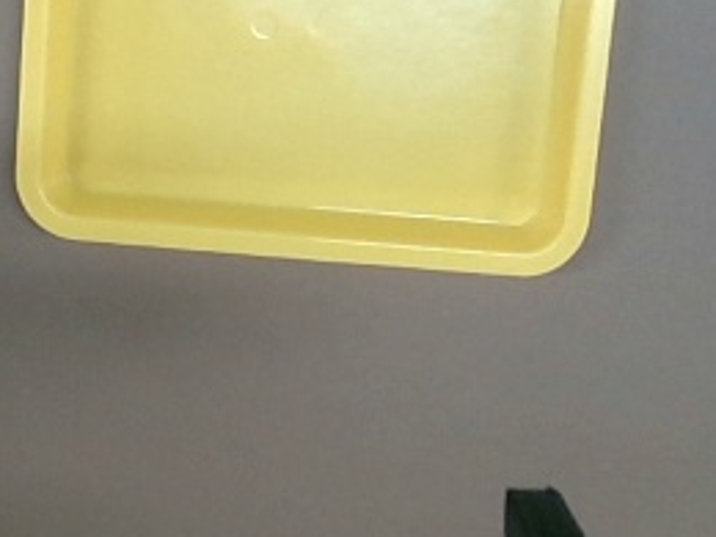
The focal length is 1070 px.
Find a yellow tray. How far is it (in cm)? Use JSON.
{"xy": [320, 9], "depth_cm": 62.8}
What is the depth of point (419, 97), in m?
0.63
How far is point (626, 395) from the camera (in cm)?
64.9
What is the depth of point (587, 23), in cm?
60.3
